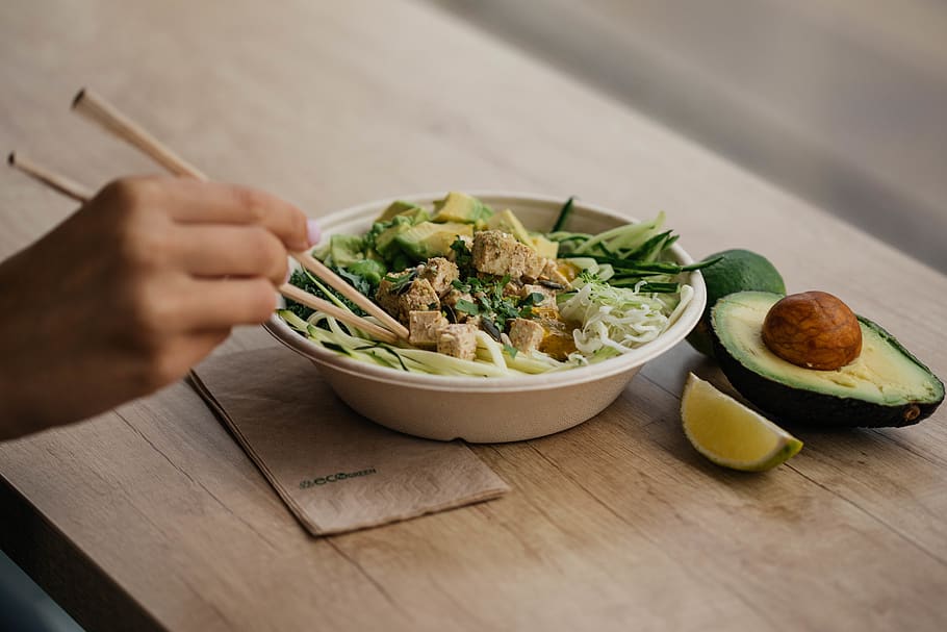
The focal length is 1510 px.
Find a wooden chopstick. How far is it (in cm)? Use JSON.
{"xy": [285, 287], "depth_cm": 61.1}
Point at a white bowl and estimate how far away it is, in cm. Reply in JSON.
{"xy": [486, 395], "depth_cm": 63.0}
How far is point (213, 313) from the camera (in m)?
0.55
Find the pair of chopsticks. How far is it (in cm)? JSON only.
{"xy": [186, 170], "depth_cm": 58.7}
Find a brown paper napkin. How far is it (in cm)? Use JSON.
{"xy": [334, 448], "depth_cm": 66.6}
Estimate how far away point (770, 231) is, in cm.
89.0
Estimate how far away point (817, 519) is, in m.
0.64
